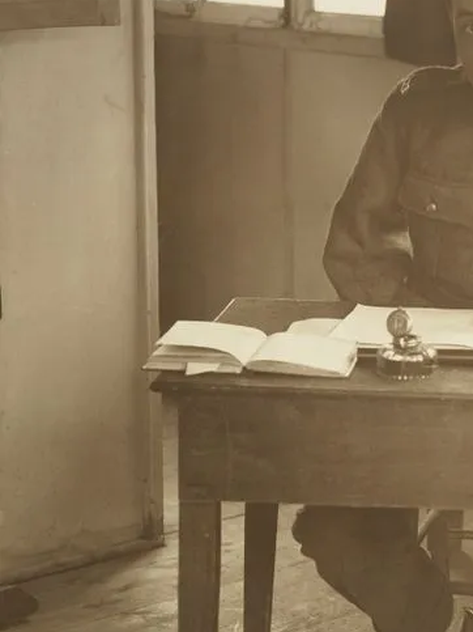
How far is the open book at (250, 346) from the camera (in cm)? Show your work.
Edges: (154, 347), (357, 354)
Physical size ≈ 28.0 cm
Size in pixels = √((357 - 154)² + (354 - 347)²) = 203 px
Focal length ≈ 1830 px
Distance from the camera = focal length × physical size / size in pixels = 1830 × 28.0 / 203 = 252.4 cm
